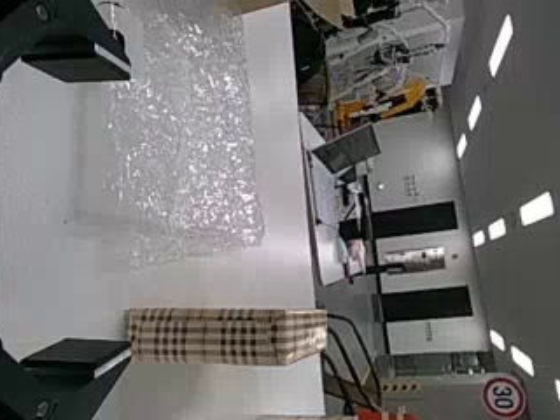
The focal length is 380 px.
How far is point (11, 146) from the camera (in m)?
0.181
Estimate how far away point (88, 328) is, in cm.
20.6
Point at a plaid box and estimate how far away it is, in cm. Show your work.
Location: (214, 336)
Edge pixels: (227, 308), (227, 364)
Span in the image = 364 - 308 = 56 px
Physical span ≈ 3.0 cm
Distance = focal length * physical span / span in the image = 380 * 3.0 / 56 = 20.4 cm
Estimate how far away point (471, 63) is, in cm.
720.9
